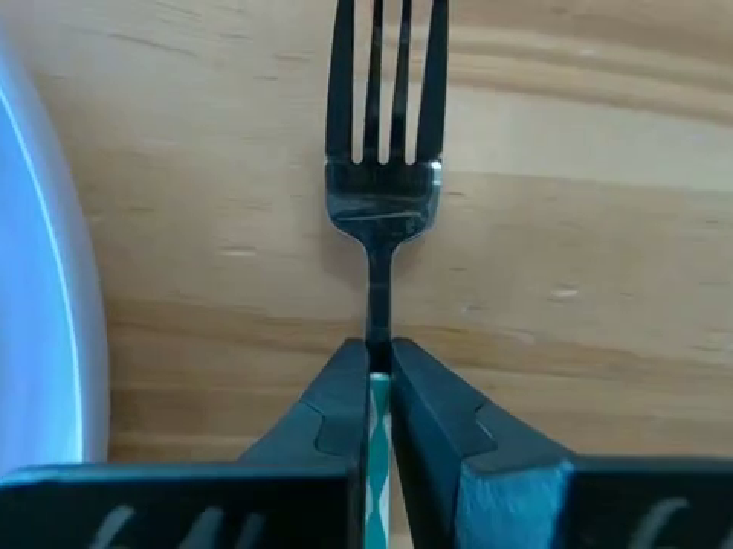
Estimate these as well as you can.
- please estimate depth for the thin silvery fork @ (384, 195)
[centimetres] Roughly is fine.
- Roughly 10 cm.
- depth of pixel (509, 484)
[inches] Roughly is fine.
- Roughly 2 in.
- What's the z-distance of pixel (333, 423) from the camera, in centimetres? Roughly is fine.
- Roughly 7 cm.
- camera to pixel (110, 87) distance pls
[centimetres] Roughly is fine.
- Roughly 11 cm.
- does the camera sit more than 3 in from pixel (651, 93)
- Yes.
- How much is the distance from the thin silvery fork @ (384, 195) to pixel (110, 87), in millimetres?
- Roughly 67 mm.
